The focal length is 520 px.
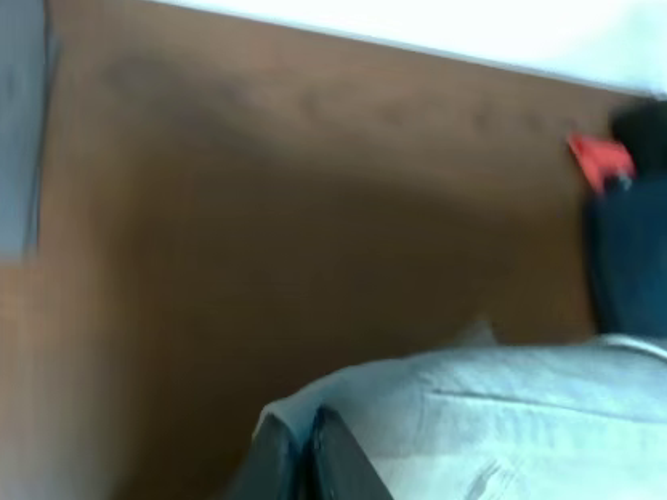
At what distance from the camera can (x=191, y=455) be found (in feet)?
1.415

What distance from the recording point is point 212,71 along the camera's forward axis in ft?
1.766

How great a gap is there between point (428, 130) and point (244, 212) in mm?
263

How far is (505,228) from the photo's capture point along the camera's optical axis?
64.9 cm

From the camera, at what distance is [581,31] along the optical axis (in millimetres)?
678

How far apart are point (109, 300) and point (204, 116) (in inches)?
8.14

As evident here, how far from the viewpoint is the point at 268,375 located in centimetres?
47.8

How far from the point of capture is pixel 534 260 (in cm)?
65.4

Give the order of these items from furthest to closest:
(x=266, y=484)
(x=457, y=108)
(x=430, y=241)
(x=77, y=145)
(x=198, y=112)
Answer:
(x=457, y=108) > (x=430, y=241) > (x=198, y=112) > (x=77, y=145) > (x=266, y=484)

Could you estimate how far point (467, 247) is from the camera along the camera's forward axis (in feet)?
2.021

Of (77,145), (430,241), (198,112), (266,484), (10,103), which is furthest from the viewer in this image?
(430,241)

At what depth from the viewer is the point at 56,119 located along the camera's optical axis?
457 mm

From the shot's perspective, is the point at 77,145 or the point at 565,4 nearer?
the point at 77,145

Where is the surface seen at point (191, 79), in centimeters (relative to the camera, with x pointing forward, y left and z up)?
(52.5, 14.6, 17.5)

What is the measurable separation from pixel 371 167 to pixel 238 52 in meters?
0.192

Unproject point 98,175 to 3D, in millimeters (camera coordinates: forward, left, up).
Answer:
(460, 214, 68)

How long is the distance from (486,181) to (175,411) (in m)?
0.449

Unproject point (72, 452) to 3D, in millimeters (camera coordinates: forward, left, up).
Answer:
(395, 205, -160)

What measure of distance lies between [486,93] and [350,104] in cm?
21.0

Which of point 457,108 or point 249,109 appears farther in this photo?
point 457,108

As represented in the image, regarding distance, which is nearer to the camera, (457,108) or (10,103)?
(10,103)

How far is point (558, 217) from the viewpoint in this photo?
0.692 meters

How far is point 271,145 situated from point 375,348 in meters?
0.236
